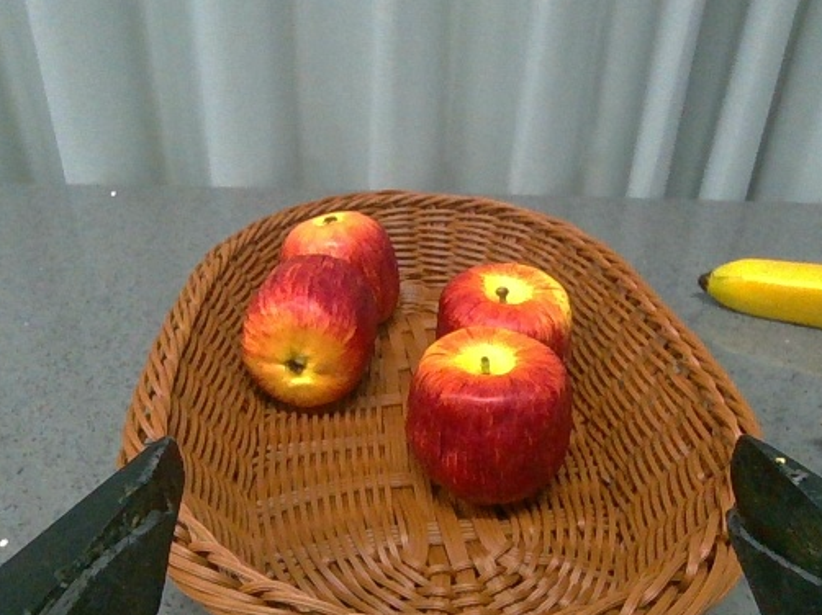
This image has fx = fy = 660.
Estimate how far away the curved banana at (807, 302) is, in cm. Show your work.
True size ≈ 4.1 cm
Opposite edges: (802, 324), (816, 264)
Size in the image = √((816 − 802)² + (324 − 264)²) = 62 px
Distance = focal length × true size / size in the image = 660 × 4.1 / 62 = 43.6 cm
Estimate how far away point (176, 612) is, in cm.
24.1
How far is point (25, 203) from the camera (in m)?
0.62
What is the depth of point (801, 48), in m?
0.60
